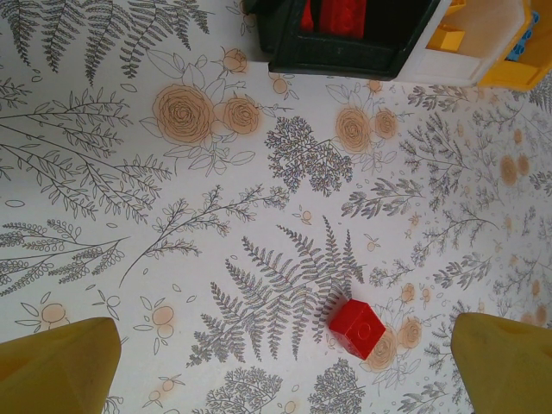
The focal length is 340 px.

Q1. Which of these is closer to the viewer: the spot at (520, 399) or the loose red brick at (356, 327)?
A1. The spot at (520, 399).

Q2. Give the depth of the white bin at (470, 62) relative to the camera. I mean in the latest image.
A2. About 31.4 centimetres.

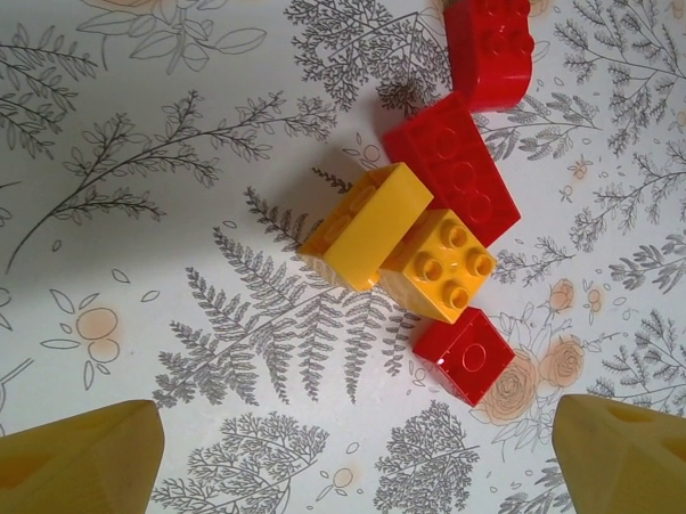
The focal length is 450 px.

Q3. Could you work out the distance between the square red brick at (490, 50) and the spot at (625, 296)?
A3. About 17.2 centimetres.

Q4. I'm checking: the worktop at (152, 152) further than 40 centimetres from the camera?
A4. No.

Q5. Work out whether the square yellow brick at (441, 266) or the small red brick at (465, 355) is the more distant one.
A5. The small red brick.

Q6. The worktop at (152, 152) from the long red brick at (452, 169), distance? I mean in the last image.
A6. About 11.7 centimetres.

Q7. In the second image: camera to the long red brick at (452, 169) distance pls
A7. About 18.4 centimetres.

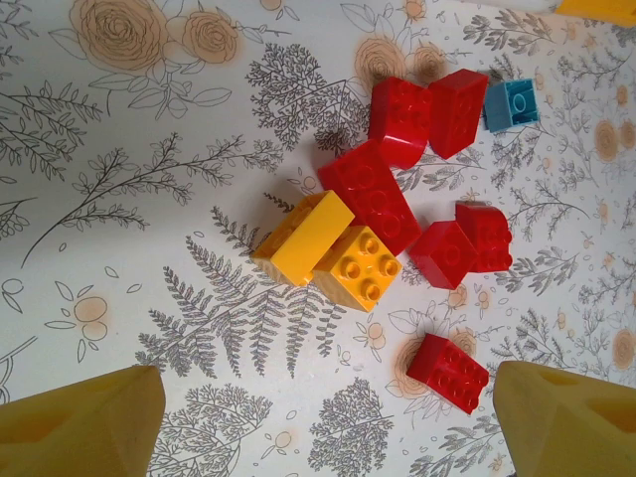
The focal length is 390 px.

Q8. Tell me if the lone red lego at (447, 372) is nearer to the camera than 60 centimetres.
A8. Yes.

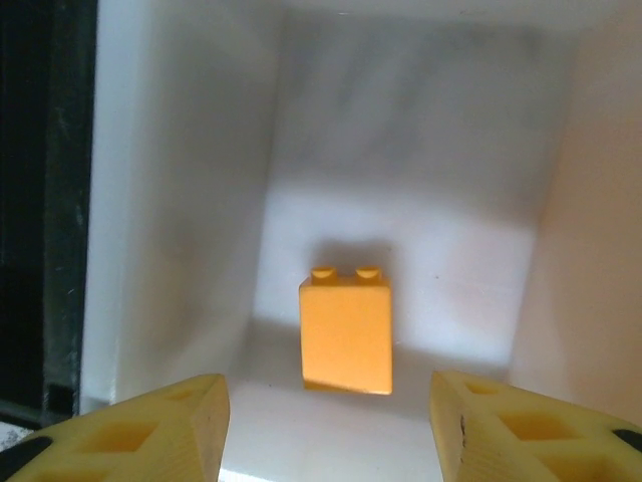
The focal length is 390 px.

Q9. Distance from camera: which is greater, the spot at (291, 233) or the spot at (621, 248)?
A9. The spot at (291, 233).

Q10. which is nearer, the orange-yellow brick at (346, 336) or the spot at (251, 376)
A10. The orange-yellow brick at (346, 336).

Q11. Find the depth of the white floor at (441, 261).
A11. About 14.3 centimetres.

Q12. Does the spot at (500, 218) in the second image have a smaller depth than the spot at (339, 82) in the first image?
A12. Yes.

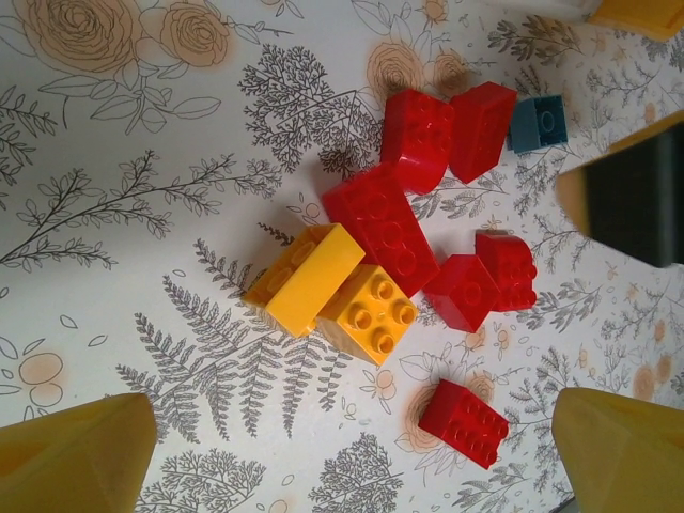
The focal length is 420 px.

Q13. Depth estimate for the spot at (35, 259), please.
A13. About 14.8 centimetres.

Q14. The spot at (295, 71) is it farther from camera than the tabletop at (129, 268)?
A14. Yes.

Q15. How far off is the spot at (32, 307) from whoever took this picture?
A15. About 14.8 centimetres.

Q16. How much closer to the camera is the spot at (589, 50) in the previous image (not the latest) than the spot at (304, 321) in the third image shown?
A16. 10.2 centimetres.

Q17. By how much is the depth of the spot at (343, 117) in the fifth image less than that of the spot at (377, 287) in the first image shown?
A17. 8.7 centimetres.

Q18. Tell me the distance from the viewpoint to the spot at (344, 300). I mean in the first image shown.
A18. About 28.0 centimetres.

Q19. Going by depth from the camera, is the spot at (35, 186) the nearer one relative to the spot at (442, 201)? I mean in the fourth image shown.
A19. No.

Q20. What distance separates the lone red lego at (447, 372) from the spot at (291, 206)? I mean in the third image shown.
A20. About 14.3 centimetres.

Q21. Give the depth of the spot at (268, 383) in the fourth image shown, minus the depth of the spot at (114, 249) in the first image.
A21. -3.4 centimetres.

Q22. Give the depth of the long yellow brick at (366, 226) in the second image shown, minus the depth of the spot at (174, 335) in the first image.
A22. -5.1 centimetres.

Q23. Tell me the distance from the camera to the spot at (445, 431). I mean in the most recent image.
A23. About 22.6 centimetres.

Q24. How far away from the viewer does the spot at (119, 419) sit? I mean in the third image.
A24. About 7.6 centimetres.

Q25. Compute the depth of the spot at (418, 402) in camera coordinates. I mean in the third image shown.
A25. About 25.7 centimetres.

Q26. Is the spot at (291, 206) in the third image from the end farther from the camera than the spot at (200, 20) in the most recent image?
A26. Yes.

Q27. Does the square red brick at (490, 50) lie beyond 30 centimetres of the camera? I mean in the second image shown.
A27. No.

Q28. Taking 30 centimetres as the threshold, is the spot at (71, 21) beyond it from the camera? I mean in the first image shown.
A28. No.

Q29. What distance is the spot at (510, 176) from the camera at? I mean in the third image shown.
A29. About 30.0 centimetres.

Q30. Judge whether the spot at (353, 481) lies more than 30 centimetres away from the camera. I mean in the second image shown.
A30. No.

